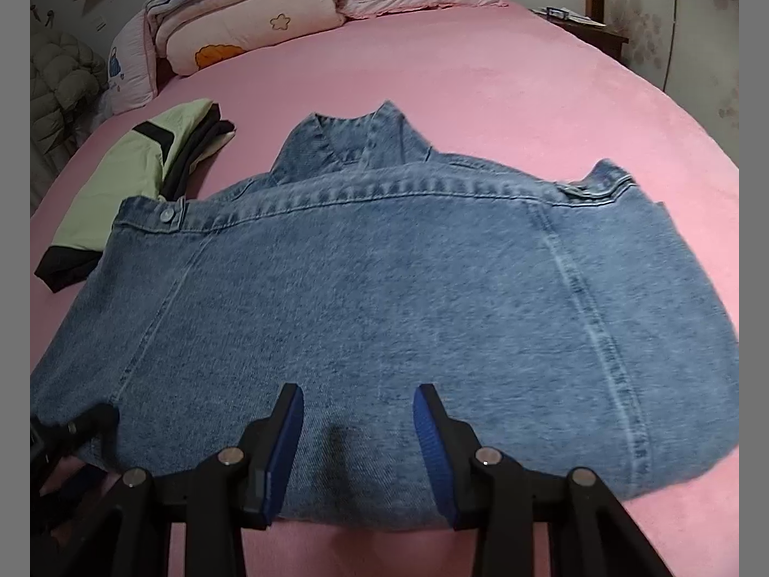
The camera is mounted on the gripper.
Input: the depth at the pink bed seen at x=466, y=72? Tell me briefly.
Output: About 0.458 m from the camera.
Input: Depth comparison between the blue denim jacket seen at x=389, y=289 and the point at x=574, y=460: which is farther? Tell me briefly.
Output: The blue denim jacket seen at x=389, y=289, by depth.
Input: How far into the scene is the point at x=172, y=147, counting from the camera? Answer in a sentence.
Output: It's roughly 0.343 m from the lens.
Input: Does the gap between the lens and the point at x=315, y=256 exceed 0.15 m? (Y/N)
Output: Y
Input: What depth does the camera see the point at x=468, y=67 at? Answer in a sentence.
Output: I'd estimate 0.473 m.
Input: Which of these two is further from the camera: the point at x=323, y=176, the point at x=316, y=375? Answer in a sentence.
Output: It's the point at x=323, y=176.
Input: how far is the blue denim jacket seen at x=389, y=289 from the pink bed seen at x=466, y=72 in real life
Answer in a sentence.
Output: That's roughly 0.450 m.
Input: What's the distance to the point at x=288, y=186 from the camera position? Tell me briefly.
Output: Approximately 0.287 m.
